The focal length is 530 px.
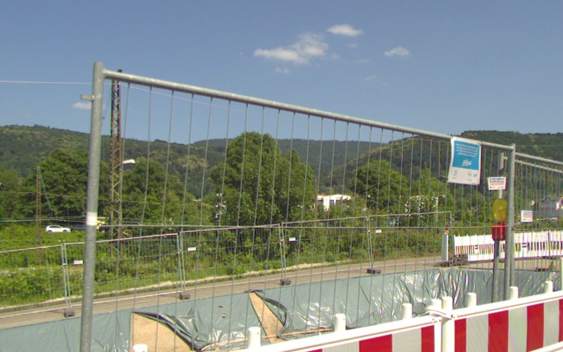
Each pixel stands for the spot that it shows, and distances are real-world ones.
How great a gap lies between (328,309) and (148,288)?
7128 mm

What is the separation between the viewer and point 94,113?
2118 mm

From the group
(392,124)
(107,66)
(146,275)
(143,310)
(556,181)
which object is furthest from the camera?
(146,275)

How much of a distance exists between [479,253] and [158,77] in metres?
20.2

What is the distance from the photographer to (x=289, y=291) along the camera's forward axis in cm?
1648

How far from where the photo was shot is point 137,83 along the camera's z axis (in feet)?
7.10

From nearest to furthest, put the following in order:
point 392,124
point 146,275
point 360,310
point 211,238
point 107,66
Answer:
point 107,66 → point 392,124 → point 360,310 → point 146,275 → point 211,238

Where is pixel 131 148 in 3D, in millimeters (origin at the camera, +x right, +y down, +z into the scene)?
(-620, -109, 2194)

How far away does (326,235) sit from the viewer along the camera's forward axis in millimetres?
25830

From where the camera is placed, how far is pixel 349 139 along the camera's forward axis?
9.97ft

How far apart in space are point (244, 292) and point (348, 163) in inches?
543

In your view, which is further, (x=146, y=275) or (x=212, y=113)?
(x=146, y=275)

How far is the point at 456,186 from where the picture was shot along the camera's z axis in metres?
3.79

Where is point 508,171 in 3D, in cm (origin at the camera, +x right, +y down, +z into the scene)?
(183, -3, 440)

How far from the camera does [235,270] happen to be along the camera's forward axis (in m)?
21.8

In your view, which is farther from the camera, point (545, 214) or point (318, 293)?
point (545, 214)

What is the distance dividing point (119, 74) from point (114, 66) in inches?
1.5

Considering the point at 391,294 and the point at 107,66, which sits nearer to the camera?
the point at 107,66

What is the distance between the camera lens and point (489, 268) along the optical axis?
18.0 metres

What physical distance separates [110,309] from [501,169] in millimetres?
13286

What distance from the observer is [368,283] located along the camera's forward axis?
57.7 feet

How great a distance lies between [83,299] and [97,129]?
1798 cm

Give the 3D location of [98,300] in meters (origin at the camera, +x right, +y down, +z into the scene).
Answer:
(-6.33, 4.12, 17.99)
